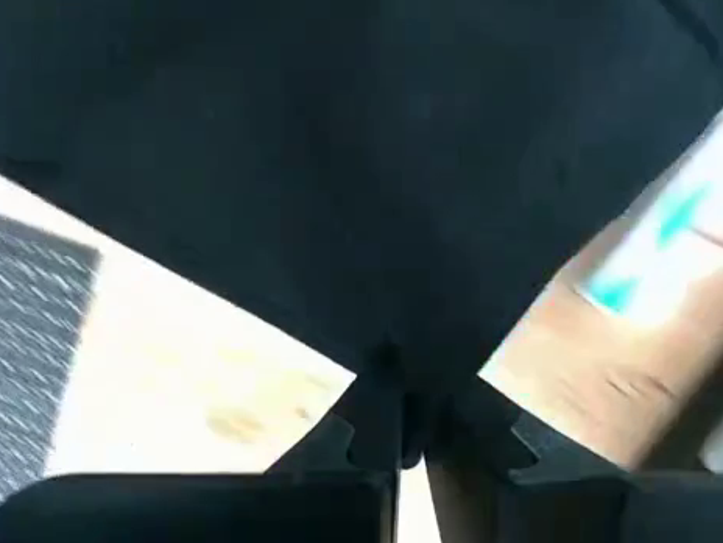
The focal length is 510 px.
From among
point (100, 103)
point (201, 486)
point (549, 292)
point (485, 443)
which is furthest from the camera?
point (549, 292)

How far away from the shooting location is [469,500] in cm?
6.8

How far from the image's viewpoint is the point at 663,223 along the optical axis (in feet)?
0.478

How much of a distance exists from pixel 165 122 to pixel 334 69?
0.159 feet

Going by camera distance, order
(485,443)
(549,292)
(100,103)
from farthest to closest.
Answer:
1. (549,292)
2. (100,103)
3. (485,443)

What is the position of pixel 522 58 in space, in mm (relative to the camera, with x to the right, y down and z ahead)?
(44, -58, 137)

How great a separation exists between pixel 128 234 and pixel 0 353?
0.062 metres

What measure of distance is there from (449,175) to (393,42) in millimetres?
39

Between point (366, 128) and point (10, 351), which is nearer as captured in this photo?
point (366, 128)

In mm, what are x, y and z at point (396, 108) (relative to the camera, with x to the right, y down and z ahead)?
(10, -45, 140)

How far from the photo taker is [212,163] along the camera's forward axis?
5.61 inches

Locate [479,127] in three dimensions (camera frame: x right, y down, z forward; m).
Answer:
(0.033, -0.041, 0.143)

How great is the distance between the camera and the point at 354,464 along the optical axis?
0.059m

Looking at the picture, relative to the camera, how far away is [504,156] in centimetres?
14.5

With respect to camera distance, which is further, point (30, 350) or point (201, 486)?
point (30, 350)

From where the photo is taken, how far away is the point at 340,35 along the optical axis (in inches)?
5.23

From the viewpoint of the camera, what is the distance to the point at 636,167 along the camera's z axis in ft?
0.481

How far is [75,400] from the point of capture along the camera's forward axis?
167mm

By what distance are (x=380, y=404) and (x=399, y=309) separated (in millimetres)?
83

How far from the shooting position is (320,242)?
0.151 m

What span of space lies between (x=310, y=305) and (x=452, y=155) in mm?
62

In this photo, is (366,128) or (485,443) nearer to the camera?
(485,443)
